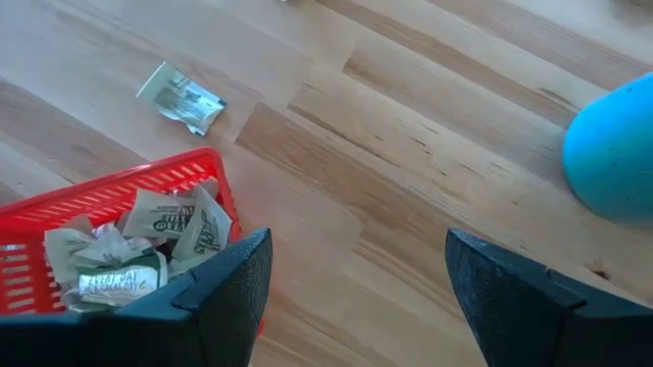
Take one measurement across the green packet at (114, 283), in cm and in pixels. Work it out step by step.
Physical span: about 5.1 cm
Edges: (78, 290), (166, 273)
Span in the image = sqrt((166 - 78)^2 + (290 - 273)^2) = 90 px
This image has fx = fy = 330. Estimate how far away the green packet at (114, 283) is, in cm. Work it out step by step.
Depth = focal length * physical span / span in the image = 330 * 5.1 / 90 = 18.7 cm
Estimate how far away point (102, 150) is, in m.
0.259
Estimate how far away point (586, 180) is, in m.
0.228
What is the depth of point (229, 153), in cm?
25.7
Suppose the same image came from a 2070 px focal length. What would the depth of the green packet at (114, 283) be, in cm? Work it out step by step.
Depth = focal length * physical span / span in the image = 2070 * 5.1 / 90 = 117.3 cm
